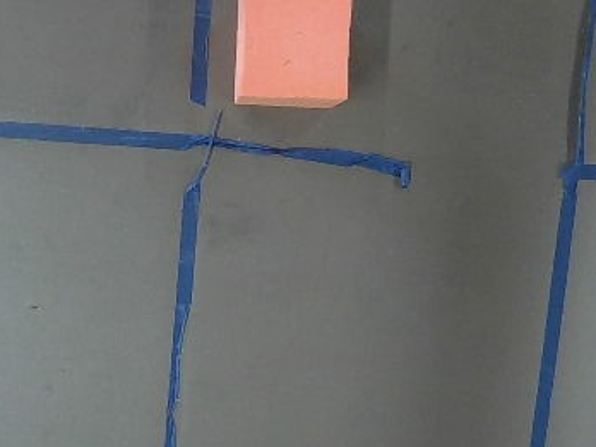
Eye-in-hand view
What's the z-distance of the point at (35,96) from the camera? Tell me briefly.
Roughly 47.2 centimetres from the viewpoint.
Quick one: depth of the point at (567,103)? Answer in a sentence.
I'd say 51.2 centimetres.
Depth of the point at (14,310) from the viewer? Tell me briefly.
48.1 centimetres.
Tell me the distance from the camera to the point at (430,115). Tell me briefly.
About 50.2 centimetres.
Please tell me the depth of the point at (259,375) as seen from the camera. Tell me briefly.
Depth: 50.3 centimetres.
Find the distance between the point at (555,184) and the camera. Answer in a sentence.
It's roughly 51.5 centimetres from the lens.
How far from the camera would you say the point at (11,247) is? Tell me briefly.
About 47.7 centimetres.
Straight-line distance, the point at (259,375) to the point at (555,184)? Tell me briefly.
22.1 centimetres
